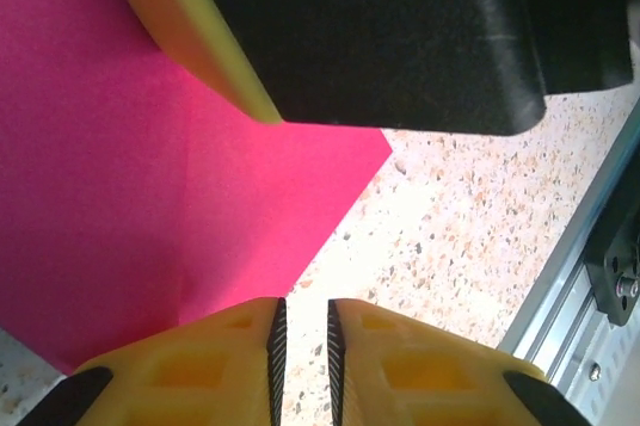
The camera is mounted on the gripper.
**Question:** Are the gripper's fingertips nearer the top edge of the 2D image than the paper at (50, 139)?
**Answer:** no

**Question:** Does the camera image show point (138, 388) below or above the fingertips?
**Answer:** below

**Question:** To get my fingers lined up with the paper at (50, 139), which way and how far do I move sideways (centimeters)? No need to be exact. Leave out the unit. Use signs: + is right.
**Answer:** -5

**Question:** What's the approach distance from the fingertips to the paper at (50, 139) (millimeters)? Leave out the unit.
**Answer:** 8

